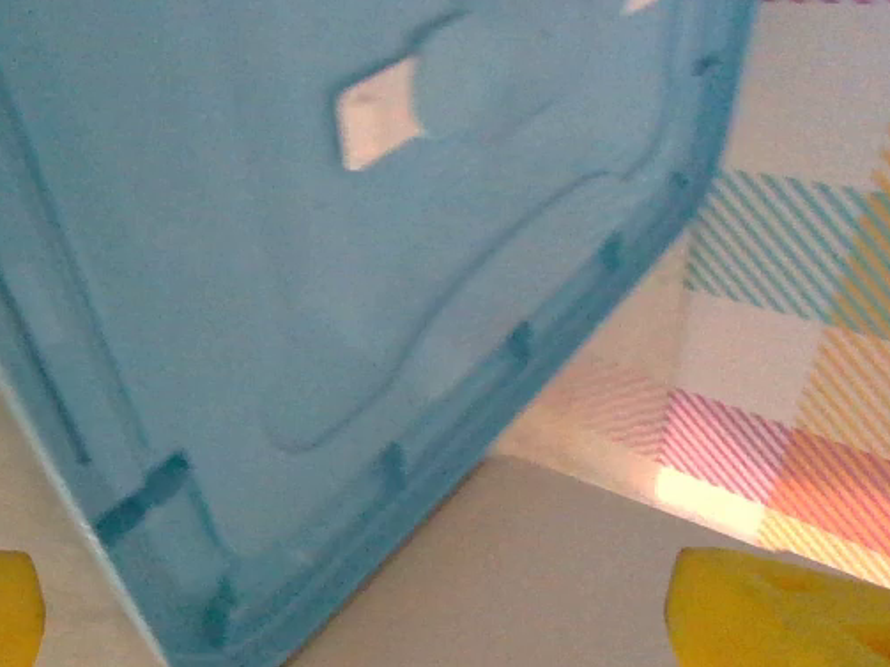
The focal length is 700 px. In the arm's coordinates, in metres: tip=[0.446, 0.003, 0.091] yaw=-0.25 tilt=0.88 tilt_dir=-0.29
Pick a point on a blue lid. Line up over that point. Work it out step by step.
Blue lid: pixel (276, 183)
Spot straight below the gripper: (82, 410)
Offset right in the picture ~ 0.051 m
Offset up in the picture ~ 0.033 m
Picture right, in the arm's axes = (cos(yaw), sin(yaw)) = (cos(-0.25), sin(-0.25)) = (0.969, -0.247)
Picture up, in the arm's axes = (-sin(yaw), cos(yaw)) = (0.247, 0.969)
Move = offset right * picture right + offset up * picture up = 0.051 * (0.969, -0.247) + 0.033 * (0.247, 0.969) = (0.058, 0.019) m
Target = tip + move = (0.446, 0.003) + (0.058, 0.019) = (0.504, 0.022) m
Distance to move = sqrt(0.058**2 + 0.019**2) = 0.061 m
Lined up to begin with (within 0.02 m)? 0.061 >= 0.02, so no
